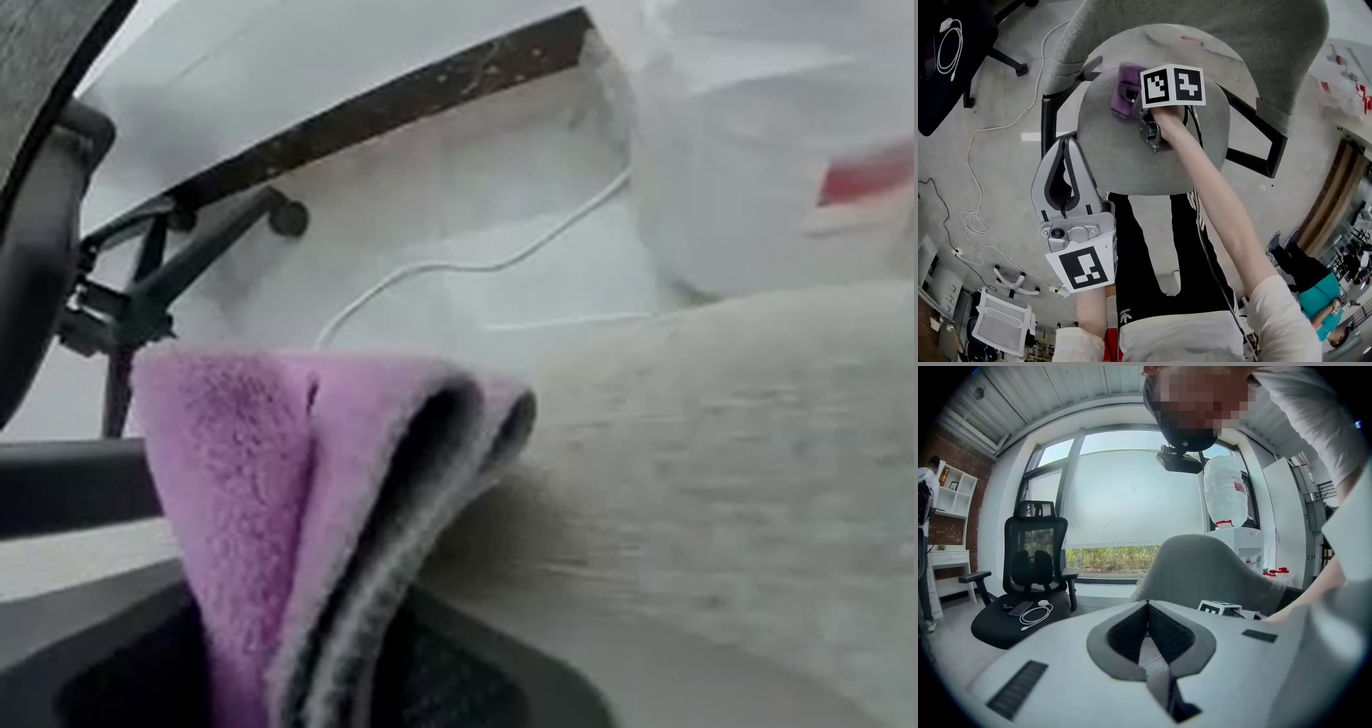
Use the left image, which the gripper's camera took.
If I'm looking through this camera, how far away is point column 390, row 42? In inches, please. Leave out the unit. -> 23.2
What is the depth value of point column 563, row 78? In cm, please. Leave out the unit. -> 64.1
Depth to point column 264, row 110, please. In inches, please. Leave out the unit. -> 27.2
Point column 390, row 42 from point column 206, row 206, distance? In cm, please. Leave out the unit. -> 59.4
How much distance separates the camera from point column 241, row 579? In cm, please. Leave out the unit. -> 7.5
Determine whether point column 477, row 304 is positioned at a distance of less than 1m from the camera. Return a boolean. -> True
